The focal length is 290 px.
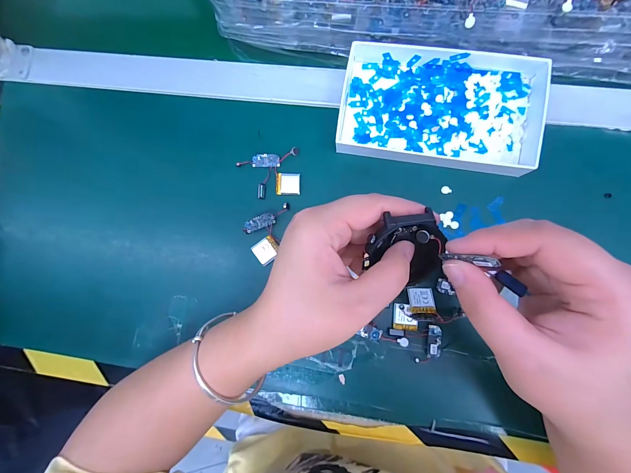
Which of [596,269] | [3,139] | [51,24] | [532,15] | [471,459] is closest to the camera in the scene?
[596,269]

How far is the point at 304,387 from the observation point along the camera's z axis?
0.886 ft

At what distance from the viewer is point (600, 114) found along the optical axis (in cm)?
27.8

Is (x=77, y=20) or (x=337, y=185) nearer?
(x=337, y=185)

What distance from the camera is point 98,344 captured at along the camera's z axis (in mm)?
294

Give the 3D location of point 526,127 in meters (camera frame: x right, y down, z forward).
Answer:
(0.195, -0.101, 0.269)

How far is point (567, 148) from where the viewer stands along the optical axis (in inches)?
10.72

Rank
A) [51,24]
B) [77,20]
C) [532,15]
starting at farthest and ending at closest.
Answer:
[77,20], [51,24], [532,15]

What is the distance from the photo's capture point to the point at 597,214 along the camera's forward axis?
26.9 centimetres

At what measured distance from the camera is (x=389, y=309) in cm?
26.8

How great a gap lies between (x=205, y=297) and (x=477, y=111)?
316 millimetres

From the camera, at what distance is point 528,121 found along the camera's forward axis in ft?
0.88

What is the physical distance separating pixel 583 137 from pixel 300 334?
0.32m

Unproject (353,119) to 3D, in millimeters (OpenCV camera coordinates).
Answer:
(37, -116, 289)

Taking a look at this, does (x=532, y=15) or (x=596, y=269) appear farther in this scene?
(x=532, y=15)

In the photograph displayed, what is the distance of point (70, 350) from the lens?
29.9cm

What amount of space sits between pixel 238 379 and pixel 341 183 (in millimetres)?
194

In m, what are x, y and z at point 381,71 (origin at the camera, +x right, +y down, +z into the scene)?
(0.066, -0.164, 0.290)

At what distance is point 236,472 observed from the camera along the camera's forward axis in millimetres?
403

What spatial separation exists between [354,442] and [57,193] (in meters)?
0.44

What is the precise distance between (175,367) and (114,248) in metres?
0.16

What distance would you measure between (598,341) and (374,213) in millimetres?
111

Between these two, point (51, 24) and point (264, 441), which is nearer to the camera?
point (264, 441)
